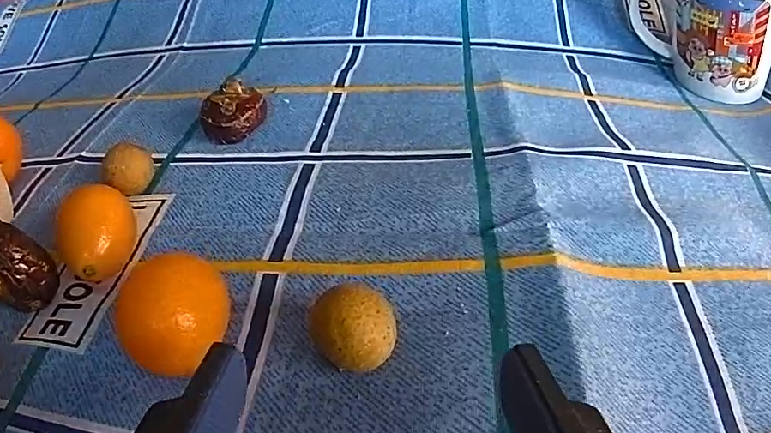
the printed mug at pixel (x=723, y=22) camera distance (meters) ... 0.27
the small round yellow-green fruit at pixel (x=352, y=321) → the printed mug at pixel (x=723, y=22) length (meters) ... 0.31
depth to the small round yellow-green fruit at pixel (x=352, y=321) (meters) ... 0.15
